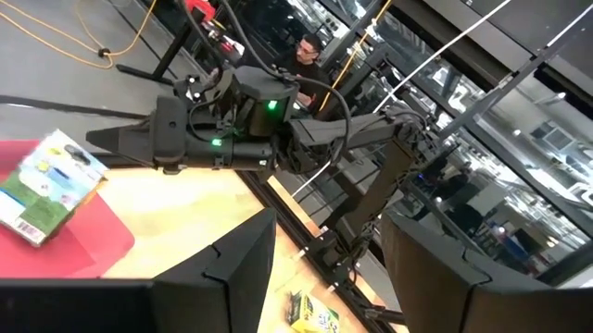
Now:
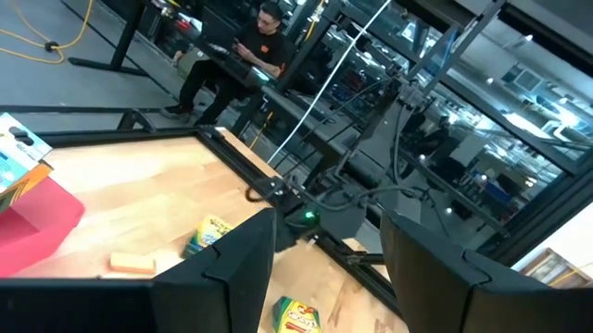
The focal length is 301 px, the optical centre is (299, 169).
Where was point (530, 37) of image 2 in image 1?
[562, 95]
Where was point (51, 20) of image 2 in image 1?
[106, 28]
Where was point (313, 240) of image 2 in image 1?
[333, 286]
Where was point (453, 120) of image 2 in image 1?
[475, 167]
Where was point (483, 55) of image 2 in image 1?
[513, 107]
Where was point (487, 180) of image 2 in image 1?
[505, 234]
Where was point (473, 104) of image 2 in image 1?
[497, 154]
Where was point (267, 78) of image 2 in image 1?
[298, 106]
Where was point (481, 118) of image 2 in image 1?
[504, 169]
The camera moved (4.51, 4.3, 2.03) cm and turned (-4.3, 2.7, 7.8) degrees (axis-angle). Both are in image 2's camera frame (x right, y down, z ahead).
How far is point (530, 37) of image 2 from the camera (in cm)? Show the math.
Match in image 1: (562, 95)
Lens distortion: small
Without the rotation = (562, 95) rotated by (4.3, -2.7, -7.8) degrees = (531, 40)
Disparity in y = 40 - 37 = 3 px, too small to triangulate
Depth ≈ 310.3 cm
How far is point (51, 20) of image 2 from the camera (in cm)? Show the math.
Match in image 1: (106, 28)
Lens distortion: small
Without the rotation = (106, 28) rotated by (4.3, -2.7, -7.8) degrees = (57, 25)
Disparity in x = 57 - 51 = 6 px, too small to triangulate
Depth ≈ 298.8 cm
